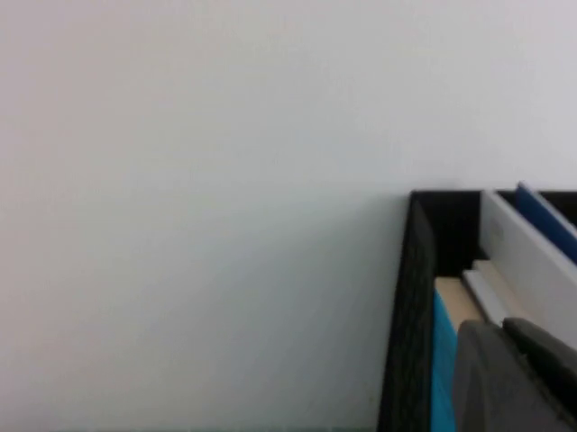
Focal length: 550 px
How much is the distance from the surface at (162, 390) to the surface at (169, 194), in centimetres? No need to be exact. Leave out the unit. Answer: 22
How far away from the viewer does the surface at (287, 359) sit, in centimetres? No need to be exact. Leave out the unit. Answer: 57
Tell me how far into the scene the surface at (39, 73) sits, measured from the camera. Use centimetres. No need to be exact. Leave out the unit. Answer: 42
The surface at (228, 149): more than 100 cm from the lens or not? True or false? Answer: False.
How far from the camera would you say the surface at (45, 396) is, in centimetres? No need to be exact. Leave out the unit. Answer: 55
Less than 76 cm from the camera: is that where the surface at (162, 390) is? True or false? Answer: True.
